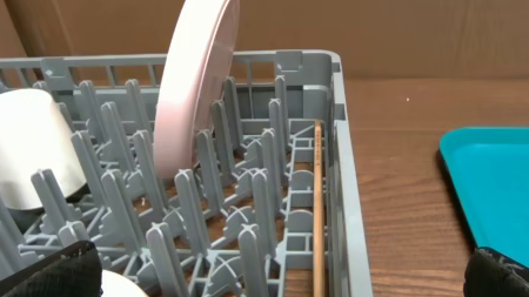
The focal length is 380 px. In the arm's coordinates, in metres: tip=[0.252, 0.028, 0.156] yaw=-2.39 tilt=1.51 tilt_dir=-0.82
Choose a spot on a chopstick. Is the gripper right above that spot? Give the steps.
Chopstick: pixel (317, 227)
Spot straight below the gripper: below the picture
Offset right in the picture ≈ 0.021 m
Offset up in the picture ≈ 0.153 m
Picture right, in the arm's axes = (cos(yaw), sin(yaw)) = (cos(-2.39), sin(-2.39)) = (-0.731, -0.683)
Picture up, in the arm's axes = (-sin(yaw), cos(yaw)) = (0.683, -0.731)
Move = offset right × picture right + offset up × picture up = 0.021 × (-0.731, -0.683) + 0.153 × (0.683, -0.731) = (0.089, -0.126) m
Target = tip + move = (0.252, 0.028) + (0.089, -0.126) = (0.341, -0.098) m
Distance to move = √(0.089² + (-0.126)²) = 0.154 m
Lined up (within 0.02 m)? 0.154 ≥ 0.02, so no
